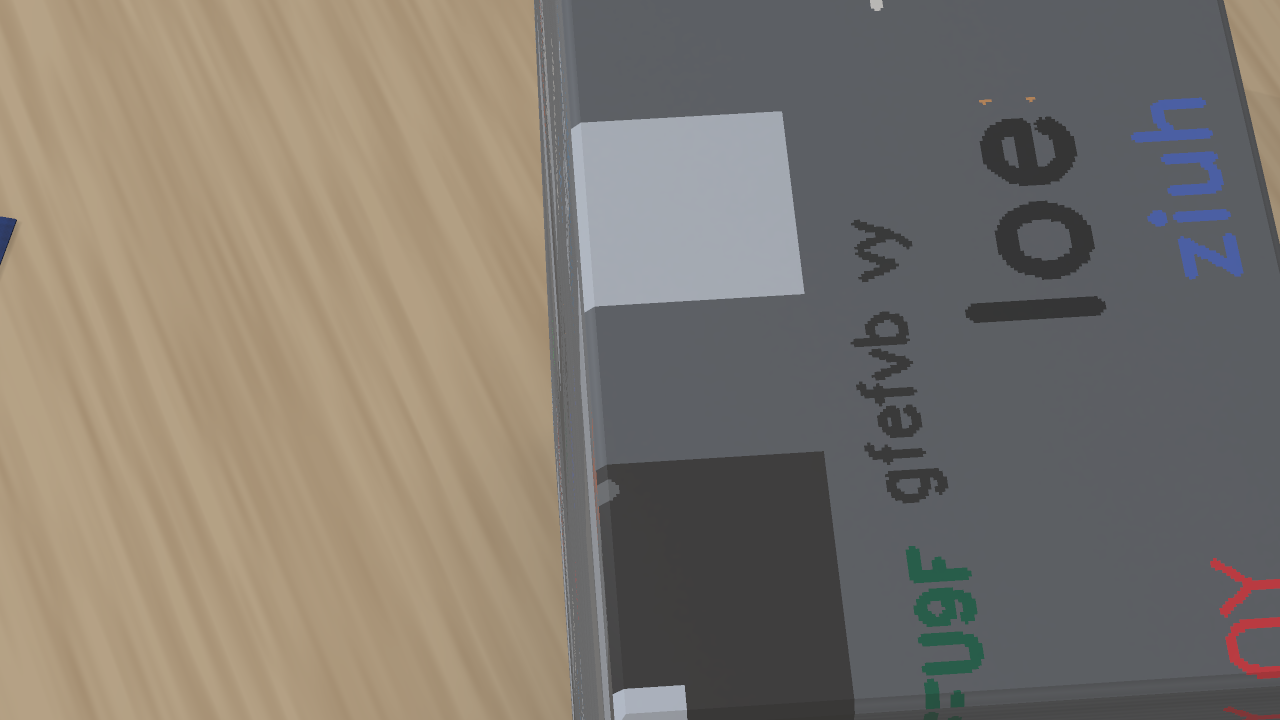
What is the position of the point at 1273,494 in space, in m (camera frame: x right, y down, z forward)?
(0.046, 0.010, 0.203)

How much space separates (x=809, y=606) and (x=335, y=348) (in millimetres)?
372

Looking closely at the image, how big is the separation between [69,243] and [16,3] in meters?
0.07

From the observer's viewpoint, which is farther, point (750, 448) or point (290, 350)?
point (290, 350)

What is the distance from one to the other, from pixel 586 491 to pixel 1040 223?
0.05m

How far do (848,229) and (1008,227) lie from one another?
12 mm

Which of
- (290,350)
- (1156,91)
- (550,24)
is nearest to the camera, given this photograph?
(1156,91)

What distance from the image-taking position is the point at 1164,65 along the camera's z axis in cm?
22.3

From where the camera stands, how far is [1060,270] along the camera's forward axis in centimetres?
21.3

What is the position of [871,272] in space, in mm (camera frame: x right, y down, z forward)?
(18, -7, 213)

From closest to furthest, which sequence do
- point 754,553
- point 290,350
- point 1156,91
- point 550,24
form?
point 754,553, point 1156,91, point 550,24, point 290,350

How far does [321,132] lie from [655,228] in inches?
15.08

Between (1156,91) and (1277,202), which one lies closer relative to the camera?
(1156,91)

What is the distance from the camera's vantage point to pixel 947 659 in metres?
0.20

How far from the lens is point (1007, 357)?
0.21m

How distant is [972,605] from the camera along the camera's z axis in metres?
0.20

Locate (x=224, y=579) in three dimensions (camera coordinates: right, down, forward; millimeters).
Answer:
(-80, 42, 535)

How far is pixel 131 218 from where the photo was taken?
22.76 inches

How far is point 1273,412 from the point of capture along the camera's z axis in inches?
8.13

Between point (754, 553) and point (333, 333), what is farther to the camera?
point (333, 333)

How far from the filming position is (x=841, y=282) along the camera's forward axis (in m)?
0.21

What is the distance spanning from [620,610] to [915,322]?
33mm

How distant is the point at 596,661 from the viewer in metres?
0.25
